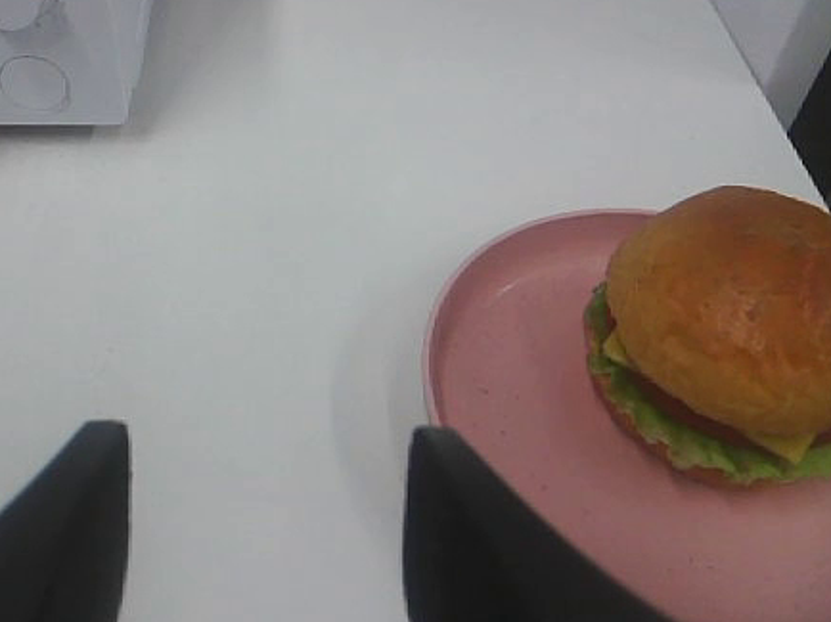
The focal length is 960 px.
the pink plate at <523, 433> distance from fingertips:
299 millimeters.
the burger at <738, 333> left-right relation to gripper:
Right.
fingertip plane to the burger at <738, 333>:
198 millimeters.
